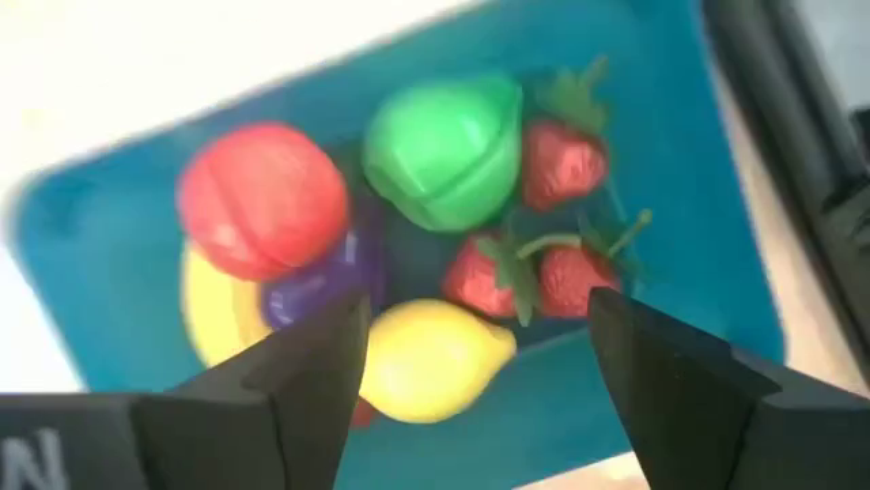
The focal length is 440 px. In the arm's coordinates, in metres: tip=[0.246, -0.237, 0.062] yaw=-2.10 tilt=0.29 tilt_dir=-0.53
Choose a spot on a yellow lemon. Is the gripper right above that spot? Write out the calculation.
Yellow lemon: pixel (428, 357)
Where the gripper would land: (463, 283)
Gap right in the picture ~ -0.012 m
Gap up in the picture ~ -0.021 m
Picture right, in the arm's axes = (cos(yaw), sin(yaw)) = (cos(-2.10), sin(-2.10)) = (-0.505, -0.863)
Picture up, in the arm's axes = (-sin(yaw), cos(yaw)) = (0.863, -0.505)
Move = gap right * picture right + gap up * picture up = -0.012 * (-0.505, -0.863) + (-0.021) * (0.863, -0.505) = (-0.012, 0.021) m
Goal = tip + move = (0.246, -0.237) + (-0.012, 0.021) = (0.234, -0.216) m
Distance to move = sqrt((-0.012)**2 + 0.021**2) = 0.024 m
Lined up (within 0.02 m)? 0.024 >= 0.02, so no
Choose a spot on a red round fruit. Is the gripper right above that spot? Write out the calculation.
Red round fruit: pixel (263, 202)
Where the gripper would land: (463, 283)
Gap right in the picture ~ -0.052 m
Gap up in the picture ~ 0.028 m
Picture right, in the arm's axes = (cos(yaw), sin(yaw)) = (cos(-2.10), sin(-2.10)) = (-0.505, -0.863)
Picture up, in the arm's axes = (-sin(yaw), cos(yaw)) = (0.863, -0.505)
Move = gap right * picture right + gap up * picture up = -0.052 * (-0.505, -0.863) + 0.028 * (0.863, -0.505) = (0.050, 0.031) m
Goal = tip + move = (0.246, -0.237) + (0.050, 0.031) = (0.296, -0.206) m
Distance to move = sqrt(0.050**2 + 0.031**2) = 0.059 m
Lined up (within 0.02 m)? 0.059 >= 0.02, so no
